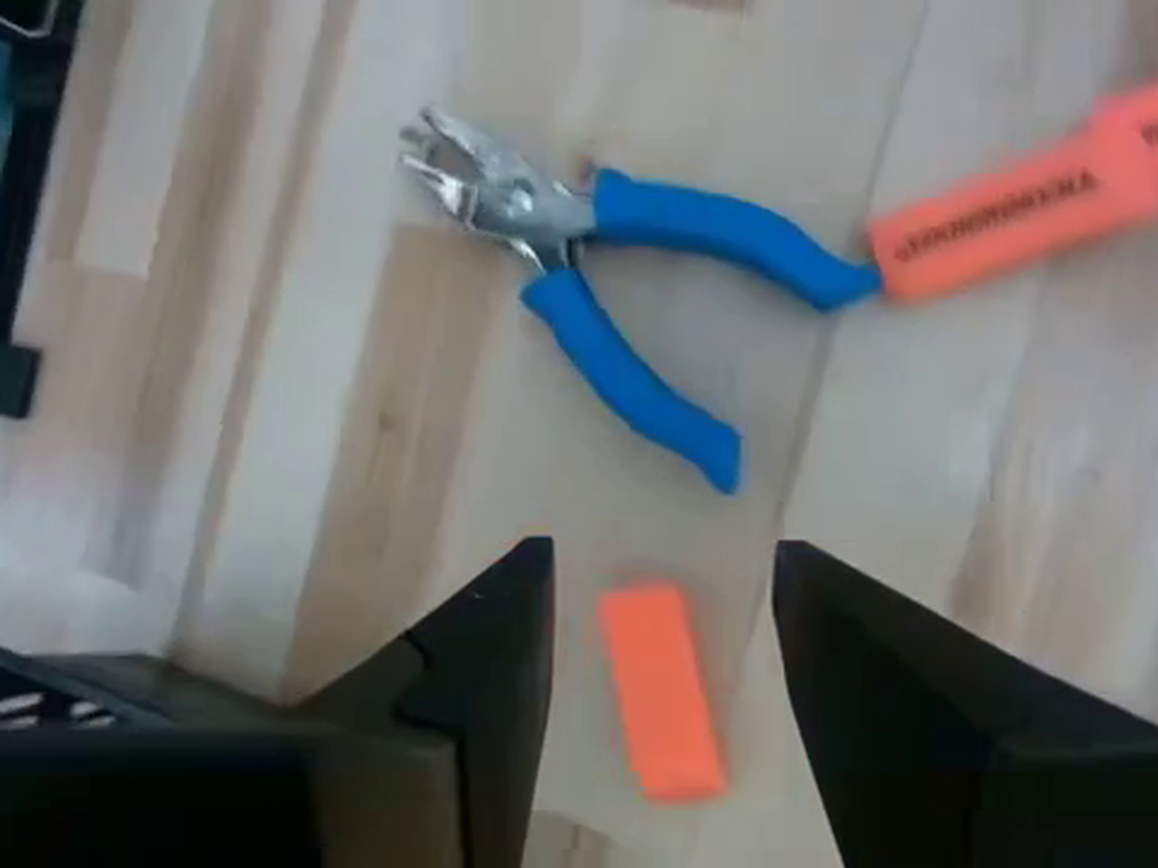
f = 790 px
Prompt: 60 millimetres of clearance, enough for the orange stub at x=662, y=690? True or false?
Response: true

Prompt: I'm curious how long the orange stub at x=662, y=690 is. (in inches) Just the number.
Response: 2.3

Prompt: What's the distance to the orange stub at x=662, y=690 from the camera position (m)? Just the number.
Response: 0.203

